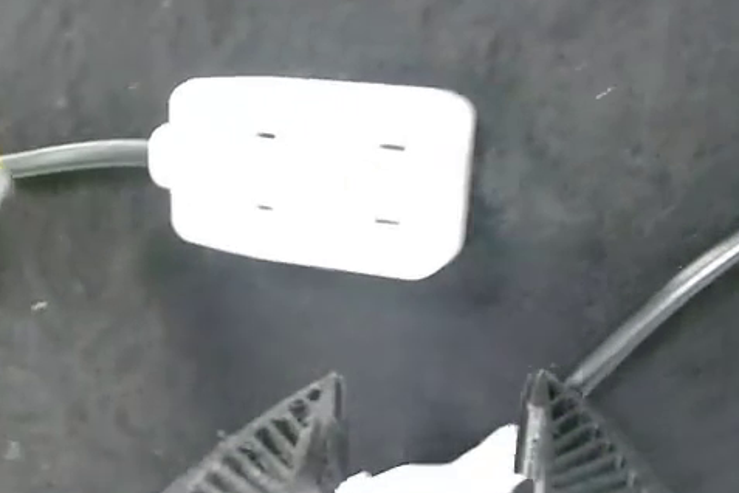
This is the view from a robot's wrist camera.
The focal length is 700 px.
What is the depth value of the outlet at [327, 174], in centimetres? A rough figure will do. 11 centimetres
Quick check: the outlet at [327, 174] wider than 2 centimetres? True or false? True
